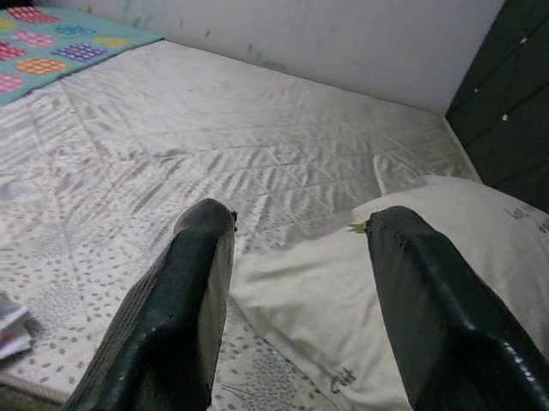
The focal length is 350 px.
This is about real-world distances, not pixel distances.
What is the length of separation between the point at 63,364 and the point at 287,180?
54.5 centimetres

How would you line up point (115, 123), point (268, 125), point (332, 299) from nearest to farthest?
point (332, 299) → point (115, 123) → point (268, 125)

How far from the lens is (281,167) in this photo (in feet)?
2.779

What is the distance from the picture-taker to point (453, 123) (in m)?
1.287

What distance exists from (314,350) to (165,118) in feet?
2.393

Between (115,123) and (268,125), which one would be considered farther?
(268,125)

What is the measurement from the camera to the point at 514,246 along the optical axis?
492 millimetres

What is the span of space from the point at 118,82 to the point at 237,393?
3.145 feet

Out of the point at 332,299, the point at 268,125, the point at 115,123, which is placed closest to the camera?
the point at 332,299

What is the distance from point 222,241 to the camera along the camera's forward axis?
8.0 centimetres

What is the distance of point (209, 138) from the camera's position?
887mm

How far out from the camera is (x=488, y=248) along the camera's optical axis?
1.555 feet

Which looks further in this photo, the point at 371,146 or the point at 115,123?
the point at 371,146

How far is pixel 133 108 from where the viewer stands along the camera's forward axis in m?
0.936

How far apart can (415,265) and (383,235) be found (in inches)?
0.81

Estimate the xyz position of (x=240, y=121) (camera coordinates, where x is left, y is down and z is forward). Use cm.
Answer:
(9.9, -23.7, 99.7)

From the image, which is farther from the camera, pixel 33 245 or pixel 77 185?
pixel 77 185

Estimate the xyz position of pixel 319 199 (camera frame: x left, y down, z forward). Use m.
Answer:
(-0.099, -0.010, 0.778)

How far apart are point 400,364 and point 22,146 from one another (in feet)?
2.801

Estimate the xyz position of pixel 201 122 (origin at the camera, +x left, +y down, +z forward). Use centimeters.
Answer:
(20.2, -22.3, 94.9)

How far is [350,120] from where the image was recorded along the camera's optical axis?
117.1cm

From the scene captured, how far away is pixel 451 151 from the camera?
113.1 cm

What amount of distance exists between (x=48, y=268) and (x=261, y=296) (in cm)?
31.4
